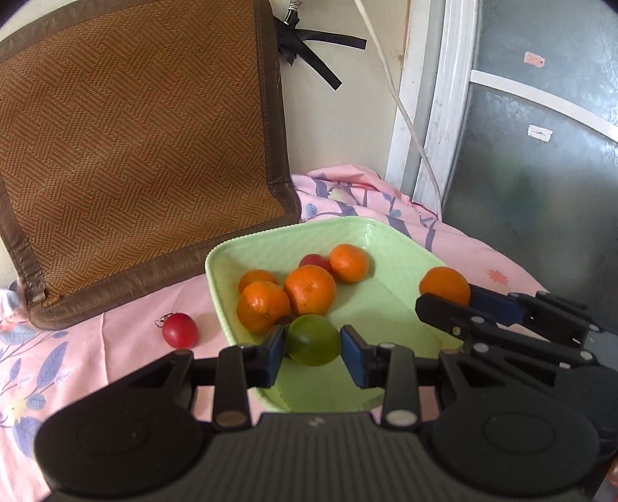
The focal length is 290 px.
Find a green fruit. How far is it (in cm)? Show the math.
Position in the image: (314, 340)
Edge pixels: (313, 314), (313, 366)
Apparent size = 366 - 314 = 52 px
Physical size ≈ 2.6 cm
Distance = focal length × physical size / apparent size = 290 × 2.6 / 52 = 14.5 cm
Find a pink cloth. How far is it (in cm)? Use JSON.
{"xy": [483, 255], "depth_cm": 33.2}
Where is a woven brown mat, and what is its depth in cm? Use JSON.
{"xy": [135, 143], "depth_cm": 23.4}
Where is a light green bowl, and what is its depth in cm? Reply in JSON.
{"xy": [394, 236], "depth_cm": 25.8}
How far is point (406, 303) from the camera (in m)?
0.25
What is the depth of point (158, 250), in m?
0.28
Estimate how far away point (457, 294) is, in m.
0.16
